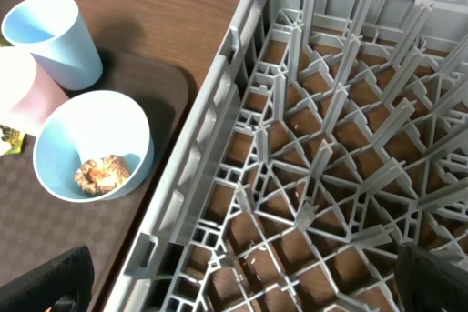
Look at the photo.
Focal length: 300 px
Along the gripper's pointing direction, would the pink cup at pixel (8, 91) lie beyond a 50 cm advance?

no

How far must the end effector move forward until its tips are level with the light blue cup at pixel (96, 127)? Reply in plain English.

To be level with the light blue cup at pixel (96, 127), the gripper must still advance 24.4 cm.

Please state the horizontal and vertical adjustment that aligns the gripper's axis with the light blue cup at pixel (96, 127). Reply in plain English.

To center the light blue cup at pixel (96, 127) on the tool axis, the gripper moves 17.0 cm to the left and 3.1 cm down.

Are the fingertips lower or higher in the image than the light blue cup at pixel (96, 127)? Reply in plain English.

The fingertips are lower in the image.

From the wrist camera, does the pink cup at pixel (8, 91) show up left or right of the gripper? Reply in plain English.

The pink cup at pixel (8, 91) lies to the gripper's left.

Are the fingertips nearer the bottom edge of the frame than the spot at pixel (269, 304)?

No.

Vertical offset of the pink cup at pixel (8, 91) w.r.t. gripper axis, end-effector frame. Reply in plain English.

To bring the jaws onto the pink cup at pixel (8, 91) vertically in the wrist view, the gripper should travel 1.7 cm up.

